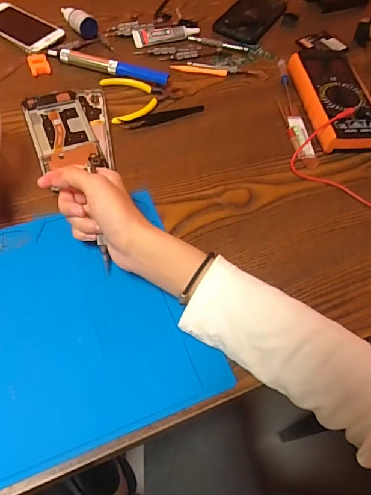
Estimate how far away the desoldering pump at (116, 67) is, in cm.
56.8
